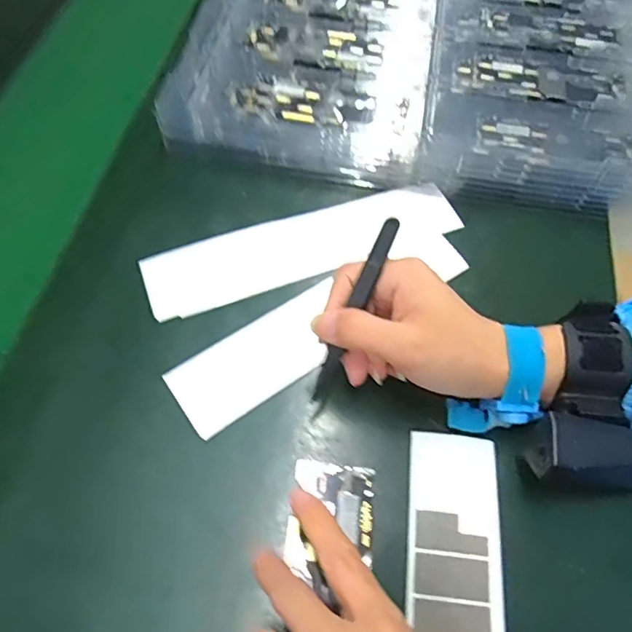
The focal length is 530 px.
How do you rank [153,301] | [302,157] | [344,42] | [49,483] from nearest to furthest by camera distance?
1. [49,483]
2. [153,301]
3. [302,157]
4. [344,42]

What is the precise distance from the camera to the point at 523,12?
1.598ft

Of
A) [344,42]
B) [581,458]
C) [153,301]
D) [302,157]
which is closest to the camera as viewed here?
[581,458]

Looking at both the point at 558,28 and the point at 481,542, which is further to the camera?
the point at 558,28

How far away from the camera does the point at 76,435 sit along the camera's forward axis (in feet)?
0.999

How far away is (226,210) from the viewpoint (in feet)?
1.338

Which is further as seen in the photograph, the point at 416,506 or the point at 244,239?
the point at 244,239

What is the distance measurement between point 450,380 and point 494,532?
8.8 centimetres

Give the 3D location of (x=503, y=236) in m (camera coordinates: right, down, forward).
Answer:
(0.140, -0.060, 0.395)

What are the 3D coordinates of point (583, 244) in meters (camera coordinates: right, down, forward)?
(0.200, -0.054, 0.394)

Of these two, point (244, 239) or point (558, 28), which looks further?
point (558, 28)

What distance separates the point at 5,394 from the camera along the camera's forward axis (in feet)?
1.020

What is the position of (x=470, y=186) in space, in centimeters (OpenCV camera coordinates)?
(11.8, -9.9, 40.4)

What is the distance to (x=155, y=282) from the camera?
0.363 m

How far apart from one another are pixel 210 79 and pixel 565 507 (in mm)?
403

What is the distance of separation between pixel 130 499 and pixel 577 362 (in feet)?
0.841

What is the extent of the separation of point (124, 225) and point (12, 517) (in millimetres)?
204

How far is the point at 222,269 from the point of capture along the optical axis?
374 mm

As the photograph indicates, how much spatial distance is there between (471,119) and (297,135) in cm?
14.0

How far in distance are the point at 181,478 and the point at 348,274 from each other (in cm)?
15.0

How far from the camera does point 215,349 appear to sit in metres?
0.345

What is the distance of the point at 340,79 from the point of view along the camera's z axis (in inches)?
17.06

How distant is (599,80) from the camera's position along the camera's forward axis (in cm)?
43.8
